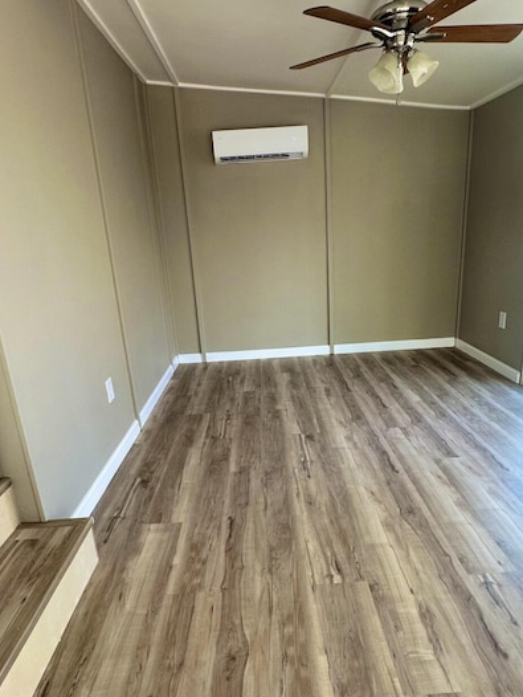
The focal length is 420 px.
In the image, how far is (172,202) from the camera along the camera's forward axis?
4.10 meters

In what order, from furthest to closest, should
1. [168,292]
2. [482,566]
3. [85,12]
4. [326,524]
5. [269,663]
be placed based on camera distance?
[168,292]
[85,12]
[326,524]
[482,566]
[269,663]

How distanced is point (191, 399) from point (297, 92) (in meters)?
2.90

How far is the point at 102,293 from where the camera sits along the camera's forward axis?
2.50m

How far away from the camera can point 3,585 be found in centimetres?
138

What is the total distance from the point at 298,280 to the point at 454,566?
3.17 metres

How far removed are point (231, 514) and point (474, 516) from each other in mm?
1138

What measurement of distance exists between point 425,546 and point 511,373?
2.40 metres

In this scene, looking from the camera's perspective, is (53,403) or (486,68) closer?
(53,403)

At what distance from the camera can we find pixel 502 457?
236cm

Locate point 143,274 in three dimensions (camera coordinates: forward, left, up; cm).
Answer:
(341, 93, 56)

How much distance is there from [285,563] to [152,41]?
129 inches

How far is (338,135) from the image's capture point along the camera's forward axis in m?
4.06

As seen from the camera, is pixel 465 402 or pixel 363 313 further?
pixel 363 313

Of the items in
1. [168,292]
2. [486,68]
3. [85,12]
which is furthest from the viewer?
[168,292]

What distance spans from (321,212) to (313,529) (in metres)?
3.19

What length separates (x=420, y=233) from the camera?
4302 millimetres

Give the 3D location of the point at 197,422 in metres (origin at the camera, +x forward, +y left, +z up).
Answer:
(3.05, 0.46, -0.55)

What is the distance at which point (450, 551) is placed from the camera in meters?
1.68

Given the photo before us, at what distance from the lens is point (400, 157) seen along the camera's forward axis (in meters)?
4.13

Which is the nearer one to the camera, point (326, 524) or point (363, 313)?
point (326, 524)

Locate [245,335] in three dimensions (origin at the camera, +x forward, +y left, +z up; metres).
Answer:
(4.44, 0.16, 0.11)

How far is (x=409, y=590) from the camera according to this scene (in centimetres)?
151
